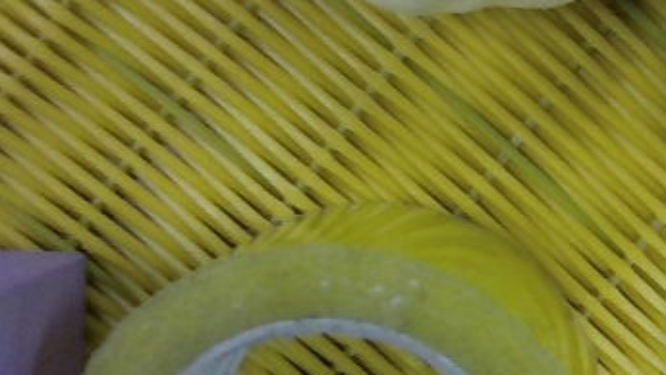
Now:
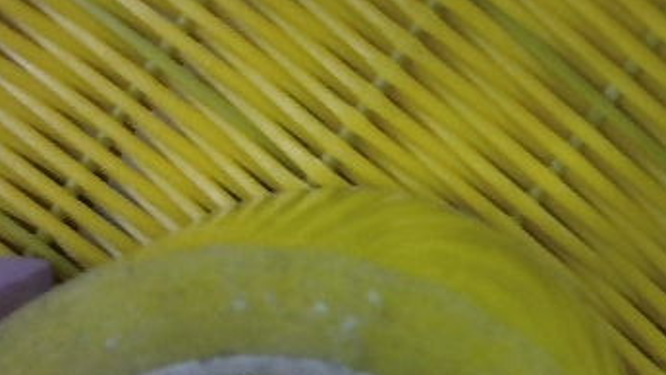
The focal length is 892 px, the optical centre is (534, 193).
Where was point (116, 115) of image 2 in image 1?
[135, 148]
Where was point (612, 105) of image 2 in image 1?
[516, 150]
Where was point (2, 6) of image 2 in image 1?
[50, 64]
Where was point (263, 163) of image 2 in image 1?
[250, 188]
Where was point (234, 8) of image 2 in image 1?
[232, 71]
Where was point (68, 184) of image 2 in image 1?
[94, 201]
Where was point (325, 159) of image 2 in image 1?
[299, 185]
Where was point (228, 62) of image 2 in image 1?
[226, 111]
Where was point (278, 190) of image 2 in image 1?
[262, 208]
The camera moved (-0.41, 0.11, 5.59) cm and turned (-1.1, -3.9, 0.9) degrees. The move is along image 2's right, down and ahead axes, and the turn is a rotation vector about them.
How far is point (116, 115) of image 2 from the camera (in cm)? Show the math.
Same point in image 1: (135, 148)
Lens distortion: small
With the camera's turn undone = (135, 148) rotated by (1.1, 3.9, -0.9) degrees = (205, 138)
Disparity in x = 205 − 116 = 89 px
Pixels from centre = 205 − 534 = -329 px
Depth = (focal length × move right − pixels from centre × move ahead) ÷ disparity = (892 × (-0.41) − (-329) × 5.59) ÷ 89 = (-365.72 − (-1839.11)) ÷ 89 = 1473.39 ÷ 89 = 16.6 cm
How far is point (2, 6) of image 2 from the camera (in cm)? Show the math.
Same point in image 1: (50, 64)
Lens distortion: small
With the camera's turn undone = (50, 64) rotated by (1.1, 3.9, -0.9) degrees = (123, 58)
Disparity in x = 123 − 2 = 121 px
Pixels from centre = 123 − 534 = -411 px
Depth = (focal length × move right − pixels from centre × move ahead) ÷ disparity = (892 × (-0.41) − (-411) × 5.59) ÷ 121 = (-365.72 − (-2297.49)) ÷ 121 = 1931.77 ÷ 121 = 16.0 cm
